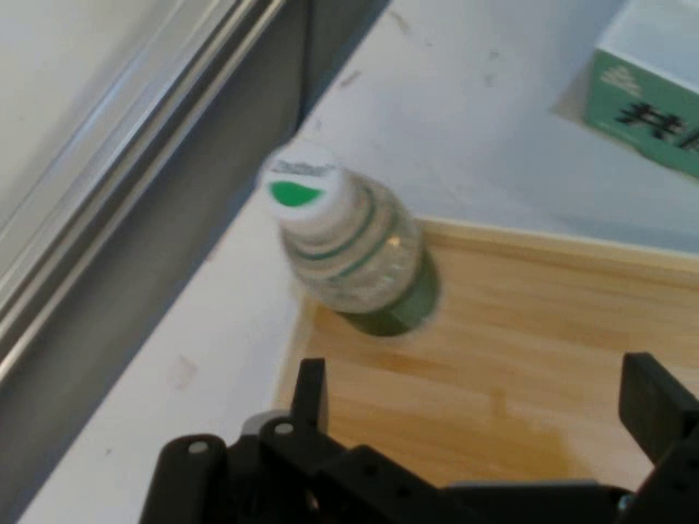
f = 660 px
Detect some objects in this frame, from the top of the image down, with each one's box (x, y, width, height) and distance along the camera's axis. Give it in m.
- green box: [585, 0, 114, 177], 0.350 m
- clear plastic bottle: [262, 141, 177, 195], 0.258 m
- wooden board: [277, 221, 422, 267], 0.385 m

